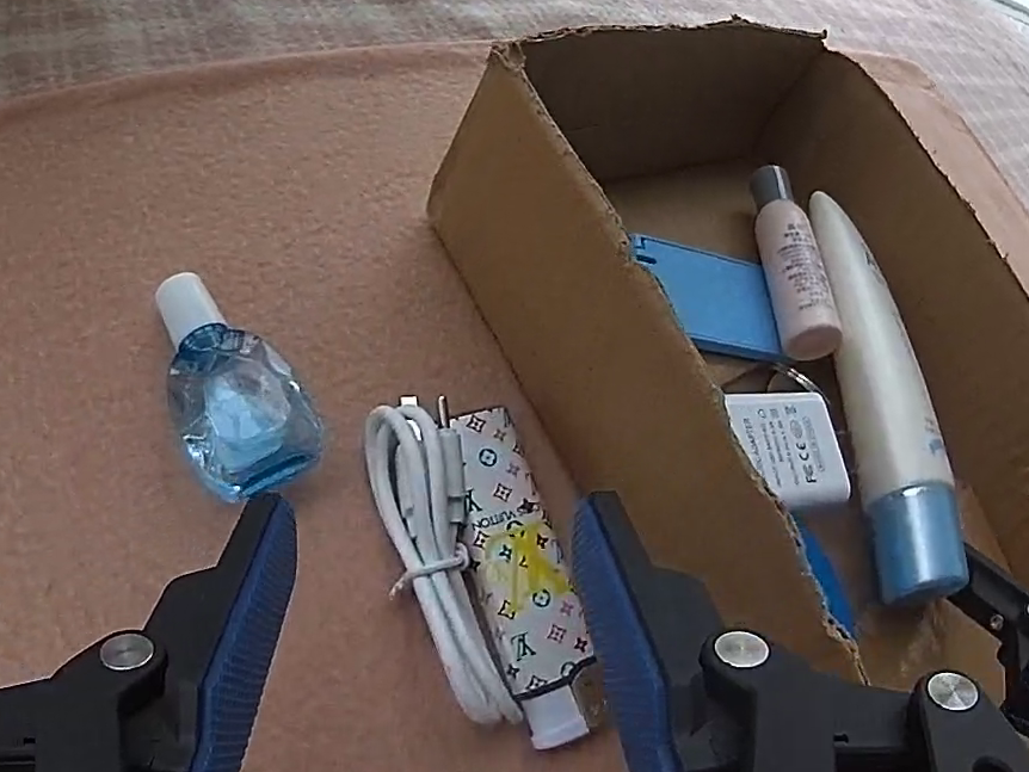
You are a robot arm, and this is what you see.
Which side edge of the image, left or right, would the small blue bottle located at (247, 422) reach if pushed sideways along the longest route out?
right

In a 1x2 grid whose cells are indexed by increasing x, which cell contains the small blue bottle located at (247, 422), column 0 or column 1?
column 0

